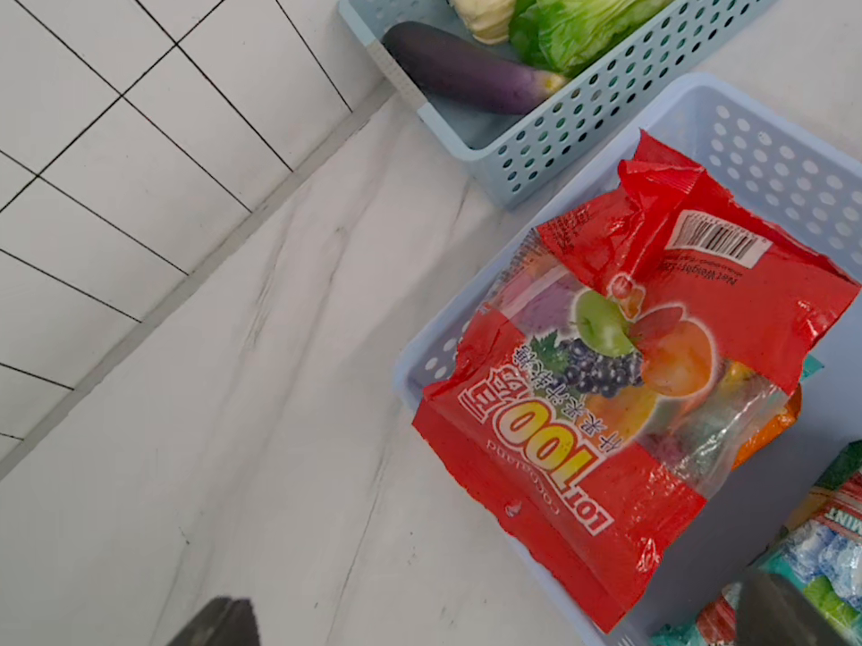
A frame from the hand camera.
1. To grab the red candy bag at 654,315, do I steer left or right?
Right.
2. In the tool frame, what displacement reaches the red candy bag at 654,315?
8.4 cm to the right, 4.5 cm down, 16.5 cm forward.
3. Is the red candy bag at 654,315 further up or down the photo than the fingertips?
Up.
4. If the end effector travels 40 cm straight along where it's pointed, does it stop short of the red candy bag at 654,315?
No.
